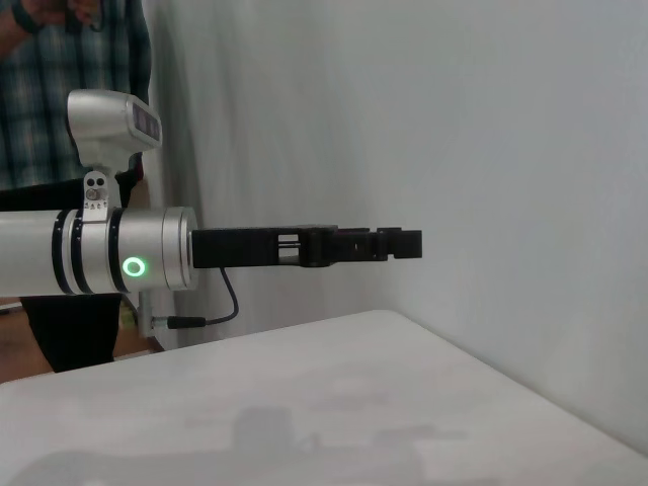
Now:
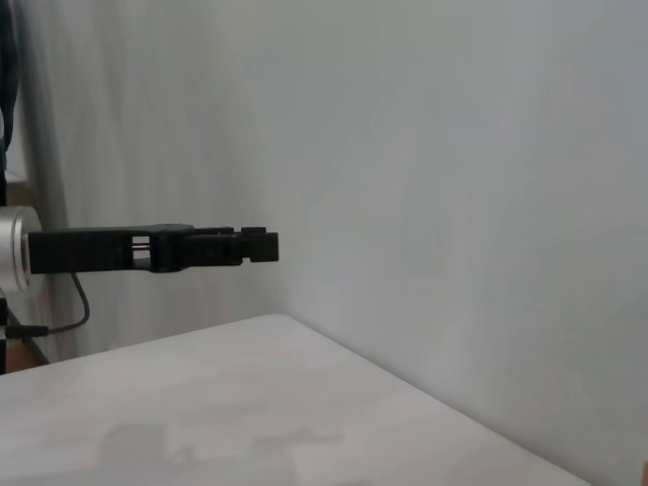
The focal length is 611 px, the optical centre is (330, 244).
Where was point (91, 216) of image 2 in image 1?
[207, 210]
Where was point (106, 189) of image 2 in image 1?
[222, 186]
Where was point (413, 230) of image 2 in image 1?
[535, 230]
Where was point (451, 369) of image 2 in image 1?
[573, 374]
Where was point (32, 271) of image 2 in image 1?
[194, 267]
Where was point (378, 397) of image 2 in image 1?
[494, 398]
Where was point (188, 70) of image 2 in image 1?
[304, 71]
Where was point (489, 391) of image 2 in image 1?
[616, 399]
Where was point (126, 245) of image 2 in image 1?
[275, 243]
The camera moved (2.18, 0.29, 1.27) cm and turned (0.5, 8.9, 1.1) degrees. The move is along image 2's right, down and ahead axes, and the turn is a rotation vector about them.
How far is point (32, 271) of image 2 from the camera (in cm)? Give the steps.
Match in image 1: (194, 267)
Lens distortion: small
Without the rotation = (194, 267) rotated by (-0.5, -8.9, -1.1) degrees = (90, 277)
Disparity in x = 90 - 32 = 58 px
Pixels from centre = 90 - 330 = -240 px
Depth = (focal length * move right - pixels from centre * move ahead) / disparity = (611 * 2.18 - (-240) * 1.27) / 58 = (1331.98 - (-304.8)) / 58 = 1636.78 / 58 = 28.2 cm
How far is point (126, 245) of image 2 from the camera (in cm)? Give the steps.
Match in image 1: (275, 243)
Lens distortion: small
Without the rotation = (275, 243) rotated by (-0.5, -8.9, -1.1) degrees = (177, 250)
Disparity in x = 177 - 126 = 51 px
Pixels from centre = 177 - 330 = -153 px
Depth = (focal length * move right - pixels from centre * move ahead) / disparity = (611 * 2.18 - (-153) * 1.27) / 51 = (1331.98 - (-194.31)) / 51 = 1526.29 / 51 = 29.9 cm
